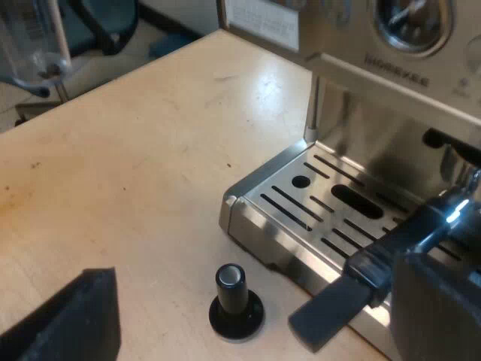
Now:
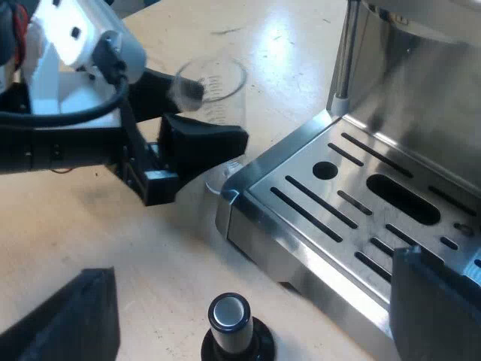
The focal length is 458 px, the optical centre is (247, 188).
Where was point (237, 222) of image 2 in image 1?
[235, 220]
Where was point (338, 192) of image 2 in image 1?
[310, 196]
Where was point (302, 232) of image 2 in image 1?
[284, 225]
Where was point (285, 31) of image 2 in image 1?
[274, 78]
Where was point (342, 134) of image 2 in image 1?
[314, 155]
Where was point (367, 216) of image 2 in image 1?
[331, 213]
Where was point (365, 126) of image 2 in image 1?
[332, 150]
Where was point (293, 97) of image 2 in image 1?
[280, 130]
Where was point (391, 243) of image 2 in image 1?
[347, 231]
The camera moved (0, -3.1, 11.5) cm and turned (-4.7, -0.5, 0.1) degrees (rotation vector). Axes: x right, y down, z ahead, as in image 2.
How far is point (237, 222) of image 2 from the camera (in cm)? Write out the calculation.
In image 1: (235, 220)
Lens distortion: small
Without the rotation = (235, 220) rotated by (4.7, 0.5, -0.1) degrees = (239, 182)
Disparity in y = 182 - 222 = -40 px
Pixels from centre = 182 - 188 = -6 px
Depth = (focal length * move down - pixels from centre * move ahead) / disparity = (458 * (-3.1) - (-6) * 11.5) / (-40) = (-1419.8 - (-69)) / (-40) = -1350.8 / (-40) = 33.8 cm
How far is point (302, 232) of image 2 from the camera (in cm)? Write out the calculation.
In image 1: (284, 225)
Lens distortion: small
Without the rotation = (284, 225) rotated by (4.7, 0.5, -0.1) degrees = (288, 187)
Disparity in y = 187 - 232 = -45 px
Pixels from centre = 187 - 188 = -1 px
Depth = (focal length * move down - pixels from centre * move ahead) / disparity = (458 * (-3.1) - (-1) * 11.5) / (-45) = (-1419.8 - (-11.5)) / (-45) = -1408.3 / (-45) = 31.3 cm
